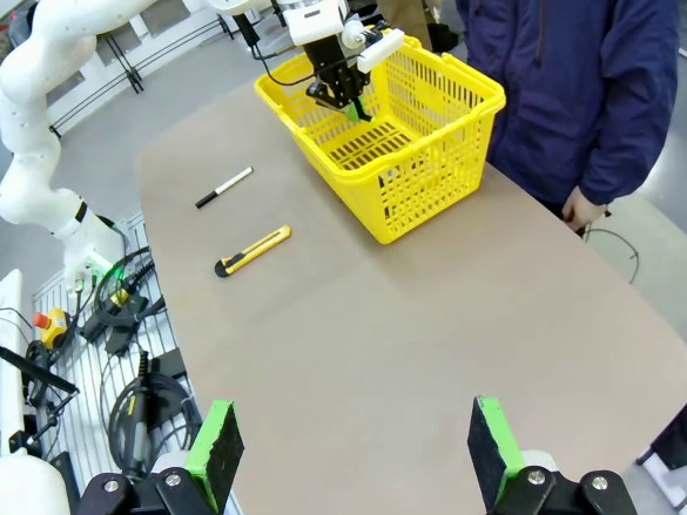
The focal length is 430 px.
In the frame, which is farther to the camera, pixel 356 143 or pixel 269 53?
pixel 269 53

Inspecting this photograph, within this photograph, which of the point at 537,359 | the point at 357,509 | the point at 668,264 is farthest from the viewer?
the point at 668,264

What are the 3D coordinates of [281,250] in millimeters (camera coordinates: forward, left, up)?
(699, 103, 12)

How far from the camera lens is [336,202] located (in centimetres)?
73.2

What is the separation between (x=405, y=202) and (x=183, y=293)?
40.7 cm

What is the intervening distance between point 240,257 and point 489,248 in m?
0.398

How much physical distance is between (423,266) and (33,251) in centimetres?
311.5

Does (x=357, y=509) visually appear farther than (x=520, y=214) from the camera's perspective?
No

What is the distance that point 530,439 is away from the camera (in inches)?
17.00

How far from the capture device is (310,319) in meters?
0.607

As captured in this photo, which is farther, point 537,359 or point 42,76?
point 42,76

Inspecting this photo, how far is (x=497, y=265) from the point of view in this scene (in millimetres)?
578

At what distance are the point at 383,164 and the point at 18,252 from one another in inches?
133.49

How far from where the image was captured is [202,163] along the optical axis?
917mm

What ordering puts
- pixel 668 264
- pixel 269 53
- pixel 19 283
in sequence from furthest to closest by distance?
pixel 269 53 > pixel 668 264 > pixel 19 283

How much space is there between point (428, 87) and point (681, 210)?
64.06 inches

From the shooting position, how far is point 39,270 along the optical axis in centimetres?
241.3

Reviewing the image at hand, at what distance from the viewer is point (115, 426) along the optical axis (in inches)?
28.85

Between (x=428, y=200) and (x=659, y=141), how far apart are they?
0.459 meters

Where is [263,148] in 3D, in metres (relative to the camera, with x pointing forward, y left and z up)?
(0.882, 0.171, 0.234)

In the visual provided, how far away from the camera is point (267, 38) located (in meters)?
3.134

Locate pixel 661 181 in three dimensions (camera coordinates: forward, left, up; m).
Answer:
(1.610, -1.512, 0.382)

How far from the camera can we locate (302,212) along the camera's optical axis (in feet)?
2.417
